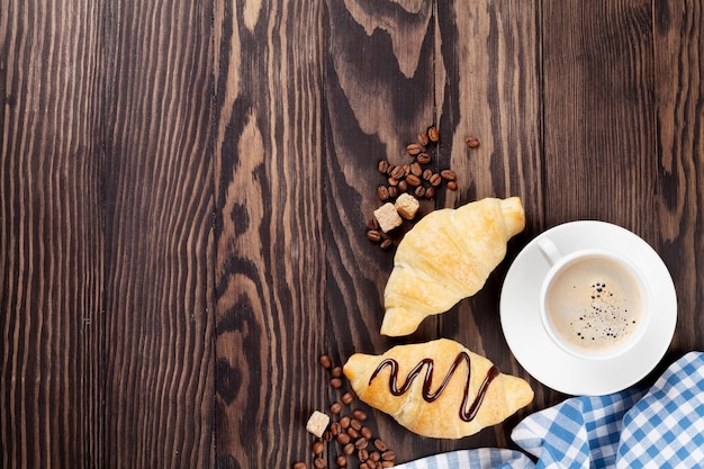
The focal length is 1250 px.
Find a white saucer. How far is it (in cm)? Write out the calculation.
Position in the image: (551, 353)
Edges: (504, 331), (675, 295)
Span in pixels = sqrt((675 - 504)^2 + (331 - 295)^2) = 175 px
Physical span: about 14.5 cm
Depth = focal length * physical span / span in pixels = 1250 * 14.5 / 175 = 103.6 cm
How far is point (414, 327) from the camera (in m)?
1.049
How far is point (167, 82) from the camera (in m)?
1.096
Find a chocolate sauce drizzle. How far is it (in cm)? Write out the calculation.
Position in the image: (444, 382)
Edges: (371, 373), (486, 390)
Span in pixels = sqrt((486 - 371)^2 + (390 - 373)^2) = 116 px
Physical span: about 9.6 cm
Depth = focal length * physical span / span in pixels = 1250 * 9.6 / 116 = 103.4 cm
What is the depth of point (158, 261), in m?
1.093
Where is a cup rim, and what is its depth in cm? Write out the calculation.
Position in the image: (641, 289)
Edges: (569, 253), (623, 353)
Span in pixels = sqrt((623 - 569)^2 + (353 - 253)^2) = 114 px
Physical span: about 9.1 cm
Depth = focal length * physical span / span in pixels = 1250 * 9.1 / 114 = 99.8 cm
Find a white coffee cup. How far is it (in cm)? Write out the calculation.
Position in the image: (593, 301)
Edges: (540, 238), (630, 348)
Span in pixels = sqrt((630 - 540)^2 + (348 - 238)^2) = 142 px
Physical span: about 11.5 cm
Depth = focal length * physical span / span in pixels = 1250 * 11.5 / 142 = 101.2 cm
